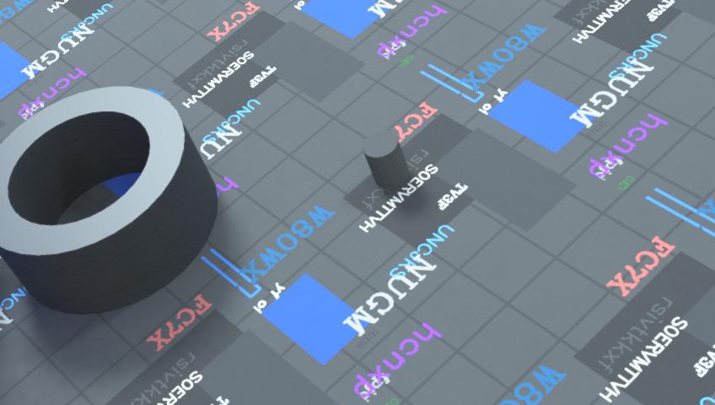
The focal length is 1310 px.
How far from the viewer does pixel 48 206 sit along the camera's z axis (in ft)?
2.280

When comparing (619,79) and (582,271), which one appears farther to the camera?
(619,79)

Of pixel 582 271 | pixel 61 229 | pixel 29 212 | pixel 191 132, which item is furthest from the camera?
pixel 191 132

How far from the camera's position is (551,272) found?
0.592 m

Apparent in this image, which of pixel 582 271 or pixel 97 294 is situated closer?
pixel 582 271

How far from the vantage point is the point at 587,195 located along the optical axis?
615mm

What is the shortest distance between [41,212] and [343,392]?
20.9cm

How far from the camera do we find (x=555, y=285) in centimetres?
58.6

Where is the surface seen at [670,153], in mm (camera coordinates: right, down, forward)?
(147, -23, 618)

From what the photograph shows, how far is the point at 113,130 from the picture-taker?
27.05 inches

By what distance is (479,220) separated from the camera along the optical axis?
24.53 inches

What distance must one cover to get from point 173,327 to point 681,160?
0.253m

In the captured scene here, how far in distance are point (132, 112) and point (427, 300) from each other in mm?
186

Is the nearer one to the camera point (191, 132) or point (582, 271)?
point (582, 271)

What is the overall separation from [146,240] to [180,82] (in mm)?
152

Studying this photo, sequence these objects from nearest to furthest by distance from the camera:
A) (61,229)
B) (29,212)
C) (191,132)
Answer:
(61,229) < (29,212) < (191,132)

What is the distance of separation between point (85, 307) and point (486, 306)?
0.201m

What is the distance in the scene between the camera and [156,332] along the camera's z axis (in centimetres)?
63.2

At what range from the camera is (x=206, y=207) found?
662 millimetres

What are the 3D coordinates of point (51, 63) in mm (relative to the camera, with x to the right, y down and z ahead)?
(-186, -84, 798)

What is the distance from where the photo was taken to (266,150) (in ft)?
2.282

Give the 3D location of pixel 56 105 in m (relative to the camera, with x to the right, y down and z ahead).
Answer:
(-0.158, -0.051, 0.691)

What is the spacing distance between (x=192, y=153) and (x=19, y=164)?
0.092 meters
